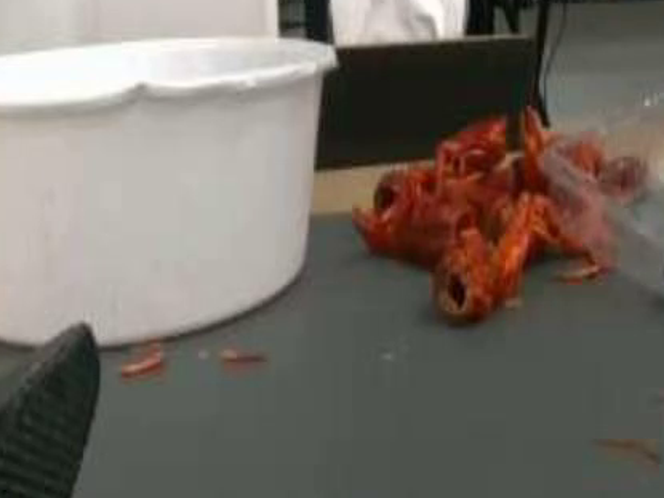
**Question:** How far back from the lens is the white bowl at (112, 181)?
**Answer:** 323 mm.

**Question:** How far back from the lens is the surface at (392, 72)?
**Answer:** 657 mm.

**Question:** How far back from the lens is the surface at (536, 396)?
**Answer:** 291 mm.

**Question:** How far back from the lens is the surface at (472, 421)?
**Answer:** 277 mm.

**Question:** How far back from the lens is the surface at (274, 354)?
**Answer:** 336 mm.

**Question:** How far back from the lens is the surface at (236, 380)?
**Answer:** 317 mm.

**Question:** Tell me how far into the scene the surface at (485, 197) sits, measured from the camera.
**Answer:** 442 mm.

